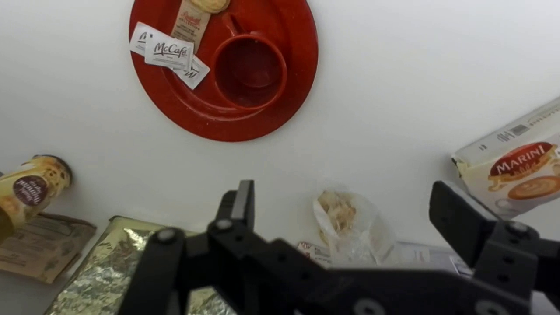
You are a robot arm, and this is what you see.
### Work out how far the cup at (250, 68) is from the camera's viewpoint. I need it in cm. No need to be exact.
45 centimeters.

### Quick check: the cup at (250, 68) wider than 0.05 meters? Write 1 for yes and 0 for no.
1

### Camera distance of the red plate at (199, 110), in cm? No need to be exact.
48 centimeters.

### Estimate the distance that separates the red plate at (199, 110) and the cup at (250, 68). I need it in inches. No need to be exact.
4 inches.

